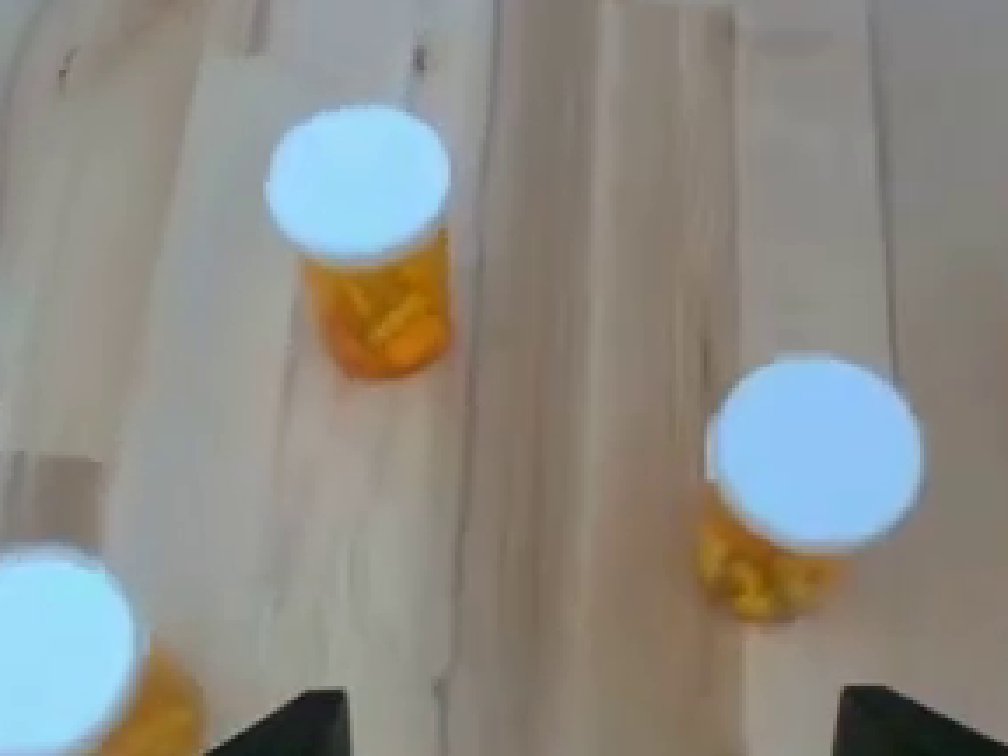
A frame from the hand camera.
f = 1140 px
(1) Which way does the white cap at (817, 432) slide in the picture if it's pulled away from the pill bottle at (358, 166), left or right?
Solution: right
(2) To grab the pill bottle at (358, 166) from the side while staying clear of the white cap at (817, 432), approach from its right or left side, camera's view?
Solution: left
